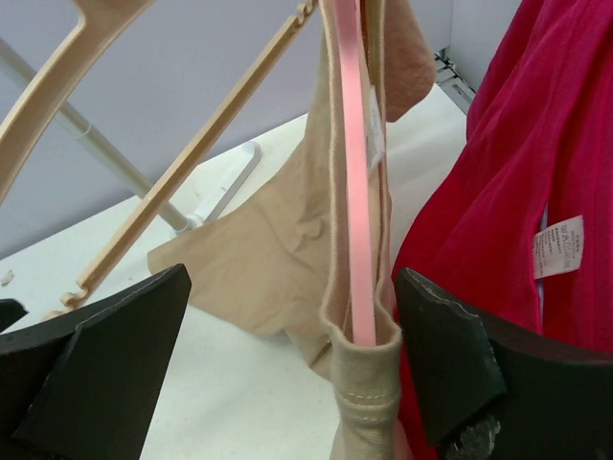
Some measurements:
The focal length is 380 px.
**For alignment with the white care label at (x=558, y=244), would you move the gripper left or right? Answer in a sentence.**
To reach the white care label at (x=558, y=244), the hand has to go right.

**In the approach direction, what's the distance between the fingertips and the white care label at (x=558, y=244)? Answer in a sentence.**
The forward distance from the fingertips along the gripper's axis to the white care label at (x=558, y=244) is 1.1 inches.

